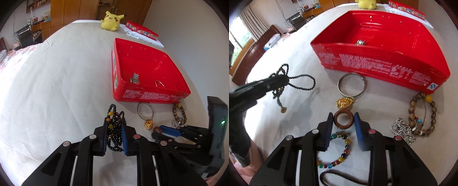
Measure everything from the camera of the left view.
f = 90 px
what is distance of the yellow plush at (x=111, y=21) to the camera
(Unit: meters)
About 0.427 m.

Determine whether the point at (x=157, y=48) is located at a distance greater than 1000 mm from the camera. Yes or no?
no

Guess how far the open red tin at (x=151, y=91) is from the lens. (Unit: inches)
7.1 in or so.

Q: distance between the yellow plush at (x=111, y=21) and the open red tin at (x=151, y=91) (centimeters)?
Estimated: 56.3 cm.

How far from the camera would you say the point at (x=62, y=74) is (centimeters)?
21.4 cm from the camera.

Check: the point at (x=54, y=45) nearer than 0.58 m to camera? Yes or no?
yes

